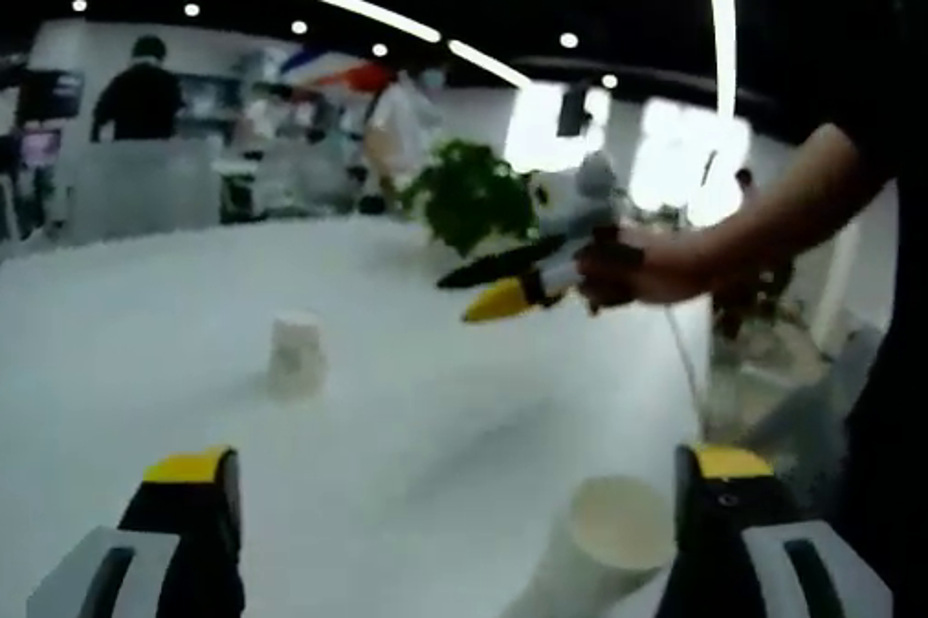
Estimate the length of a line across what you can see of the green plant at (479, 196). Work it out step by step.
Actual span ~ 22.6 cm
Edges: (444, 241), (506, 164)
Apparent span = sqrt((506 - 444)**2 + (241 - 164)**2) = 99 px
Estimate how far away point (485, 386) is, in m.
0.485
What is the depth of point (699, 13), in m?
2.344
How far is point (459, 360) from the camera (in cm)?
53.7
